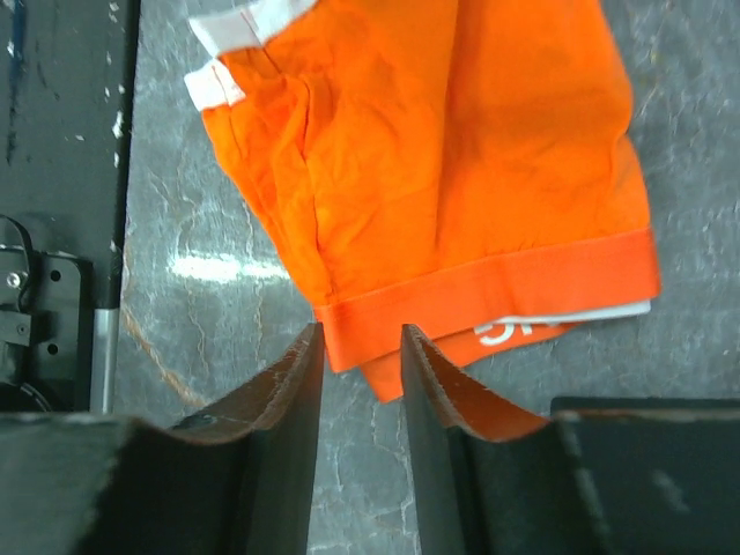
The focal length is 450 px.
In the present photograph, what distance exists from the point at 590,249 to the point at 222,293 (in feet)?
0.593

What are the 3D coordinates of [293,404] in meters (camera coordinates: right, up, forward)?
(-0.014, -0.024, 0.088)

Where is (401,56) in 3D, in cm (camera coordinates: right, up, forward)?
(1.4, 9.3, 18.7)

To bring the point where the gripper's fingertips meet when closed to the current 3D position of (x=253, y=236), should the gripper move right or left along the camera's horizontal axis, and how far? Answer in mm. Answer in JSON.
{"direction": "left", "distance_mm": 57}

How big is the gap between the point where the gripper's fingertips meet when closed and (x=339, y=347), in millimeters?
63

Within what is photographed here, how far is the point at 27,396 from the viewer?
0.773 ft

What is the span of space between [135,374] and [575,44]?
0.891 ft

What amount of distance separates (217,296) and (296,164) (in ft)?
0.281

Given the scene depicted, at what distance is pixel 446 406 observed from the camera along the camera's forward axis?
85 millimetres

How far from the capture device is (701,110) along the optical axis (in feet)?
0.669

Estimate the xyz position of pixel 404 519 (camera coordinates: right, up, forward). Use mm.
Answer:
(19, -128, 239)

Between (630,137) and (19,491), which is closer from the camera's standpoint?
(19,491)

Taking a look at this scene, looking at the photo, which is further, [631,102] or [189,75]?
[189,75]

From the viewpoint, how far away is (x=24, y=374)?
0.247 meters

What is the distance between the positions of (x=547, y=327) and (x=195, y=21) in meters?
0.208

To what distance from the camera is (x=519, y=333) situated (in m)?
0.214

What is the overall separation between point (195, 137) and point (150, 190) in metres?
0.037

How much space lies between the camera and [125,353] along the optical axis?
0.813 feet

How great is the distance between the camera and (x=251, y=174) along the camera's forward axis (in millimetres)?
214

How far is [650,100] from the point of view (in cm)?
20.6

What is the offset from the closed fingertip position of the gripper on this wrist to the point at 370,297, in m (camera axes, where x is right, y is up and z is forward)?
(0.003, 0.012, 0.058)

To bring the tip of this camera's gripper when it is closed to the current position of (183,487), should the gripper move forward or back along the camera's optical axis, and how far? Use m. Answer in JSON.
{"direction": "back", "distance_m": 0.108}

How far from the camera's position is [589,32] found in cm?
19.0

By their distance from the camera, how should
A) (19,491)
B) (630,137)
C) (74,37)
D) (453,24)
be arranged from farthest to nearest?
(74,37) → (630,137) → (453,24) → (19,491)

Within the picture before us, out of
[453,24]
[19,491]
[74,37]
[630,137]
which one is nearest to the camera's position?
[19,491]

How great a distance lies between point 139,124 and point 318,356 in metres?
0.184

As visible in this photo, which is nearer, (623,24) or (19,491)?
(19,491)
